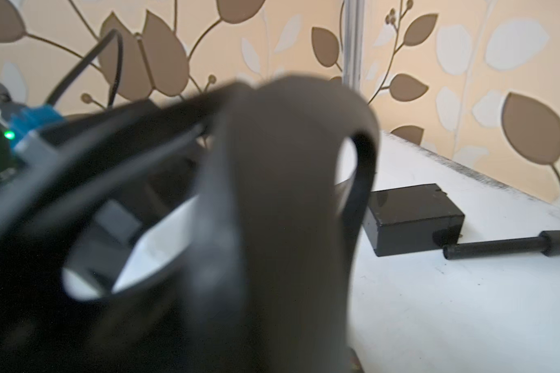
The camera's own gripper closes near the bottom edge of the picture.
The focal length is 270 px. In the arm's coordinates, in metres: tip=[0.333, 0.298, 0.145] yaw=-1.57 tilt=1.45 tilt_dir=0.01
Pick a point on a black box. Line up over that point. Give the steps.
Black box: pixel (415, 219)
Spot straight below the gripper: below the picture
Gap right in the picture ≈ 0.125 m
Gap up in the picture ≈ 0.202 m
Picture right, in the arm's axes = (cos(yaw), sin(yaw)) = (cos(-1.57), sin(-1.57)) = (0.001, -1.000)
Picture up, in the arm's axes = (-sin(yaw), cos(yaw)) = (1.000, 0.001)
Move = gap right × picture right + gap up × picture up = 0.125 × (0.001, -1.000) + 0.202 × (1.000, 0.001) = (0.202, -0.125) m
Target = tip + move = (0.333, 0.298) + (0.202, -0.125) = (0.535, 0.173) m
Distance to move = √(0.202² + (-0.125)²) = 0.238 m
Lined up already (within 0.02 m)? 0.238 ≥ 0.02, so no
